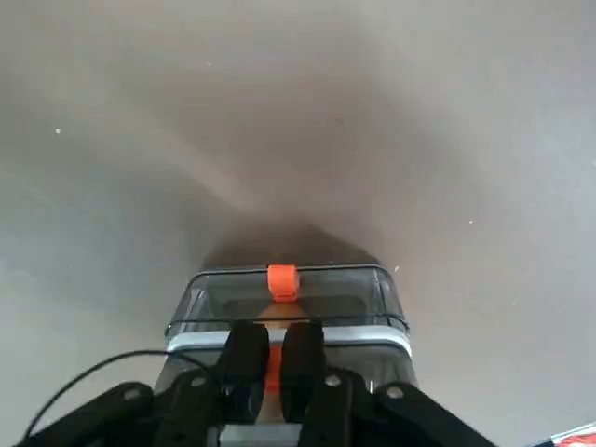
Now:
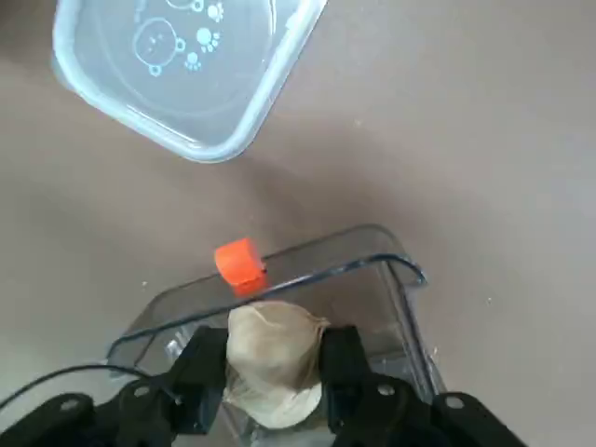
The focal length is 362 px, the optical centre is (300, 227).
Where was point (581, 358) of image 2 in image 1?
[538, 297]
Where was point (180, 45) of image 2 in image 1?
out of view
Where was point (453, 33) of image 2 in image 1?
out of view
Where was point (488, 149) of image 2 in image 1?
[534, 28]
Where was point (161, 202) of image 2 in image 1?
[82, 13]
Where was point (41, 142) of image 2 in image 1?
out of view
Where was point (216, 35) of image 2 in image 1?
out of view
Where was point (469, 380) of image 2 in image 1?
[422, 304]
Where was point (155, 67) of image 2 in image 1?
out of view
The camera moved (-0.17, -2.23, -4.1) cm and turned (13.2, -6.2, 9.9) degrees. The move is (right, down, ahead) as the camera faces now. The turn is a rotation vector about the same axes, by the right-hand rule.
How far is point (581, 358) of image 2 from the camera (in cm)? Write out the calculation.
In image 1: (538, 297)
Lens distortion: small
With the camera's turn undone = (538, 297) rotated by (-13.2, 6.2, -9.9) degrees = (635, 345)
Parallax in x = 635 - 581 = 54 px
Pixels from centre = 635 - 300 = 335 px
Depth = (focal length · move right - pixels from centre · move ahead) / parallax = (362 · (-0.17) - 335 · (-4.1)) / 54 = (-61.54 - (-1373.5)) / 54 = 1311.96 / 54 = 24.3 cm
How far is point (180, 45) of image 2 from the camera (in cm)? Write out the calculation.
In image 1: out of view, so can't triangulate
Depth ≈ 18.6 cm
